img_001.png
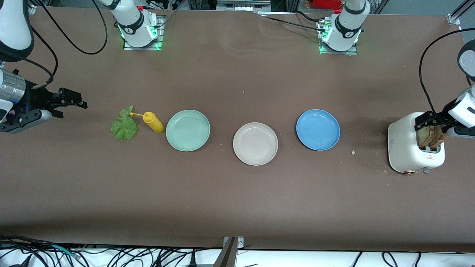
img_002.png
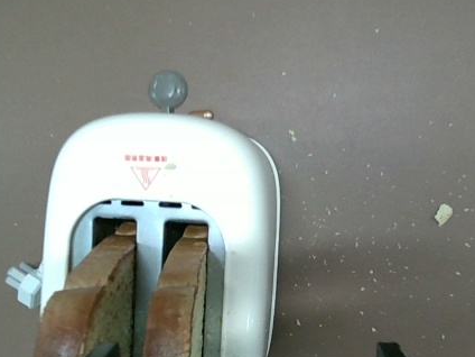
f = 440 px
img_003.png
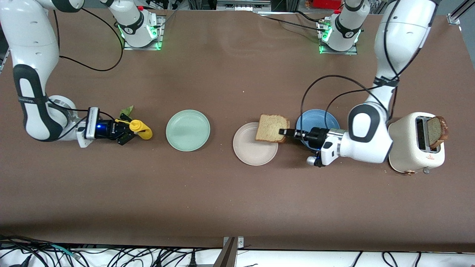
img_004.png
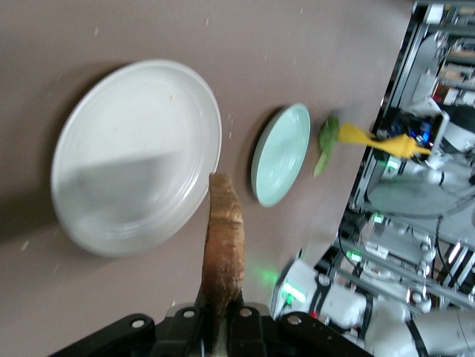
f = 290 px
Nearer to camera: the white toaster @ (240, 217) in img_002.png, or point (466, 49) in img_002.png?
the white toaster @ (240, 217) in img_002.png
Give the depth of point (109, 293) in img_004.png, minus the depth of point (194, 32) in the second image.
-0.074 m
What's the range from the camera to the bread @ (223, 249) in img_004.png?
around 0.133 m
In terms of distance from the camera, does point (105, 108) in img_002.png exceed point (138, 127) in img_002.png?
yes
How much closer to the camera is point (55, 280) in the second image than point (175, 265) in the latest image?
0.171 m
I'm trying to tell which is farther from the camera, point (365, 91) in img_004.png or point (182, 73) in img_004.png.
point (365, 91) in img_004.png
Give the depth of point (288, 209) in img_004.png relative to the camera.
around 0.767 m
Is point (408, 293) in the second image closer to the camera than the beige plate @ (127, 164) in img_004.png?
no
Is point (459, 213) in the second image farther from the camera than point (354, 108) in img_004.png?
no
